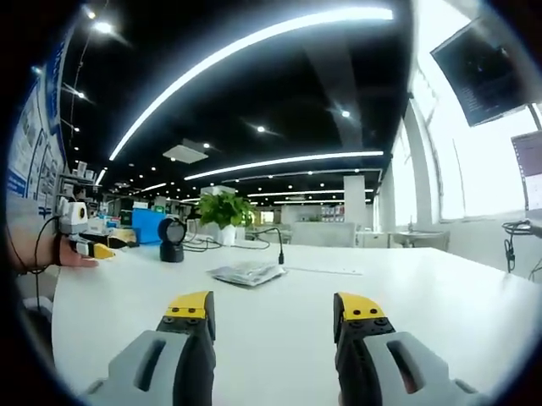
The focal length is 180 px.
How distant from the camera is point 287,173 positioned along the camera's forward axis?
5220 millimetres

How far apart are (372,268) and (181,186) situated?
6.03m

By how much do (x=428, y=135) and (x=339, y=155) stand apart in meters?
2.54

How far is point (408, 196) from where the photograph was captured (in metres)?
2.60

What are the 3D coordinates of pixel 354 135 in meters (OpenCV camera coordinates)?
(1.522, -1.531, 3.320)

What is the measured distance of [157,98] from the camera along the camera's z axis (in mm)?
1778

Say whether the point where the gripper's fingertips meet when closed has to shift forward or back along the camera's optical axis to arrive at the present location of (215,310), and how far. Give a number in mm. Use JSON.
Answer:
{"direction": "forward", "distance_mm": 92}

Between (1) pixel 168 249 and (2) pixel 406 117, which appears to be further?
(2) pixel 406 117

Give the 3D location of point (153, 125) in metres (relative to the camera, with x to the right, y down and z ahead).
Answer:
(-2.755, -1.798, 2.830)

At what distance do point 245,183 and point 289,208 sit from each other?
5.054 ft

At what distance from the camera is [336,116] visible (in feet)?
9.31

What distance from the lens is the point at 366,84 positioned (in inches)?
78.12

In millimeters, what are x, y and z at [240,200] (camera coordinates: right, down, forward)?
(-231, -44, 983)

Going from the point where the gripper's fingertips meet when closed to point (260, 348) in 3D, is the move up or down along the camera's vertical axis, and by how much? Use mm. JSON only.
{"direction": "down", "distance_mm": 91}

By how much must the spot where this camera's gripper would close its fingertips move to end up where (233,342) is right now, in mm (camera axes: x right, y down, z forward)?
(-64, 91, 24)

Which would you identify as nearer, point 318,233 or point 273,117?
point 318,233

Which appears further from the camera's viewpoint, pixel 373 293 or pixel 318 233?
pixel 318 233

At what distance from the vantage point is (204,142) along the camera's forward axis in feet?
12.24

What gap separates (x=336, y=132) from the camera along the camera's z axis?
3.31m

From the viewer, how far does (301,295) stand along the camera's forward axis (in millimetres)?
304

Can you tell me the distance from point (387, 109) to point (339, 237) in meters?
2.76

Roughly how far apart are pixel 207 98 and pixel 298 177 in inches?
132.60

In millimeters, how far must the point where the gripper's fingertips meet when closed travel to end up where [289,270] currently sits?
387

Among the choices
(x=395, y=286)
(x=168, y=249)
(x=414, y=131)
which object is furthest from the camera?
(x=414, y=131)

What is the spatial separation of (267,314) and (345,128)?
3627 mm

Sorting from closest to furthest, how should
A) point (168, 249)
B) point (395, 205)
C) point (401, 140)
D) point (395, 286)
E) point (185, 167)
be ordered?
point (395, 286)
point (168, 249)
point (401, 140)
point (395, 205)
point (185, 167)

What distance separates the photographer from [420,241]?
129.2 cm
